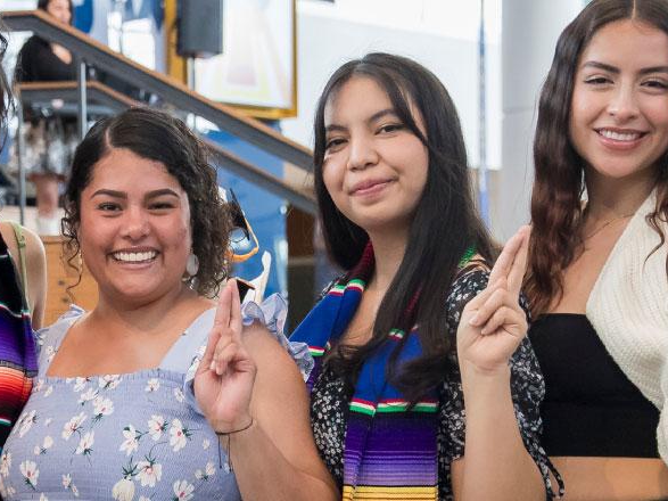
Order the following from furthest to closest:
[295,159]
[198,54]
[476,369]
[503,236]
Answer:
[198,54]
[503,236]
[295,159]
[476,369]

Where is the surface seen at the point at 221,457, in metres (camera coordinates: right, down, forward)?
(-0.16, 0.30, 1.98)

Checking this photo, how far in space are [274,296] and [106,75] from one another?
15.9 feet

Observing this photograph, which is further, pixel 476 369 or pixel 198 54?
pixel 198 54

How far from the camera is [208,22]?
7.92m

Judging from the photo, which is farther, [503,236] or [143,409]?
[503,236]

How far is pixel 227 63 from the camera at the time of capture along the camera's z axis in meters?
9.61

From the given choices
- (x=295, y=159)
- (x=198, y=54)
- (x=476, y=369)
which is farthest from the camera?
(x=198, y=54)

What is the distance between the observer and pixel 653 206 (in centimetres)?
223

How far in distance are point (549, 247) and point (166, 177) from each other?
24.8 inches

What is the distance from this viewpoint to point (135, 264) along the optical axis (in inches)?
83.0

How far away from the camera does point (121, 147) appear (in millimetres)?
2140

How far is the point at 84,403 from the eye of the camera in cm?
204

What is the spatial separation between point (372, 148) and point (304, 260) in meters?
4.03

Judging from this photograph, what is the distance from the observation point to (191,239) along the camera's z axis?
2.22 meters

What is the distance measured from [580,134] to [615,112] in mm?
82

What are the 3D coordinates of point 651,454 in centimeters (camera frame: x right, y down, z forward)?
(47, 30, 214)

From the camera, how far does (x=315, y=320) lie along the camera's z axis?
2241 mm

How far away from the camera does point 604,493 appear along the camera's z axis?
211cm

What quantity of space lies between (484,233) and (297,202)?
10.8 feet

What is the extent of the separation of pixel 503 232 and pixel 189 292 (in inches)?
172

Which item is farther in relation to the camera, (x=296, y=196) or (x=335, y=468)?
(x=296, y=196)

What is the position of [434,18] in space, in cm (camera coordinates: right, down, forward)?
(85, -200, 1207)
